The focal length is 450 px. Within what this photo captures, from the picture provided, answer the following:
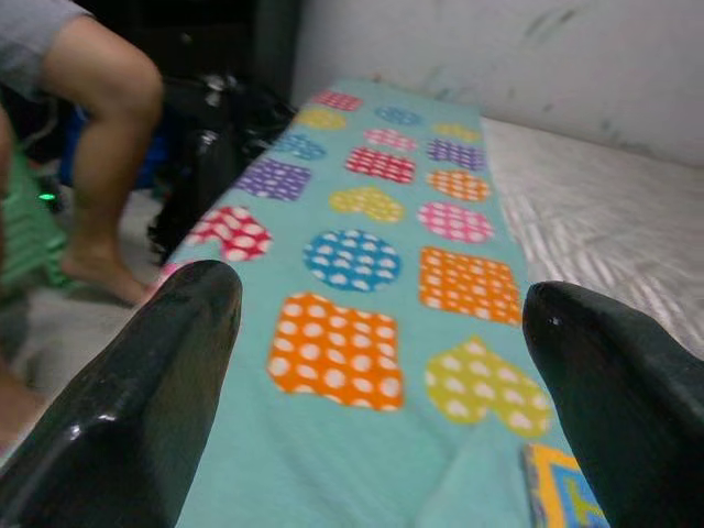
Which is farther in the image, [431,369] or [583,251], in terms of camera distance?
[583,251]

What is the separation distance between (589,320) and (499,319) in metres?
0.48

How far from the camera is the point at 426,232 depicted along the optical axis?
2.238 feet

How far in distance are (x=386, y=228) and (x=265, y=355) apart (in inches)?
12.19

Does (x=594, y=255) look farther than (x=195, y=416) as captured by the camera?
Yes

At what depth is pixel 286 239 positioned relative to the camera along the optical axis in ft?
1.96

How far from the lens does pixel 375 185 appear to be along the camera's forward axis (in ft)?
2.57

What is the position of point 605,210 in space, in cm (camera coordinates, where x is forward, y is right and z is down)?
(91.0, 50.6, -10.5)

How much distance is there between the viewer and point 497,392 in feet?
1.46

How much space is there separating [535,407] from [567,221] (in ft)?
1.64

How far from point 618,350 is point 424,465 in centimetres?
32.4

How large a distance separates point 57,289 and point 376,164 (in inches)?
29.62

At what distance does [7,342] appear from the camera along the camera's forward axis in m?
0.86

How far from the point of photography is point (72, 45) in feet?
2.34

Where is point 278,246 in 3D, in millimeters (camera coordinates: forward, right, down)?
(578, -101, -20)

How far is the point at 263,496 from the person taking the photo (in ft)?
1.04

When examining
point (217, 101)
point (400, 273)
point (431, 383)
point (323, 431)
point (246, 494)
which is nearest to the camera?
point (246, 494)

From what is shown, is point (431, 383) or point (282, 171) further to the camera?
point (282, 171)

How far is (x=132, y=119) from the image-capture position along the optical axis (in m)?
0.78

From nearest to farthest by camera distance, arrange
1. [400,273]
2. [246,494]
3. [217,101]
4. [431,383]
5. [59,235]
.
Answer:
[246,494] < [431,383] < [400,273] < [59,235] < [217,101]

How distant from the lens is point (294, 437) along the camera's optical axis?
361mm

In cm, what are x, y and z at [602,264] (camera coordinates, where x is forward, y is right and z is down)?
(71.9, 39.4, 0.3)
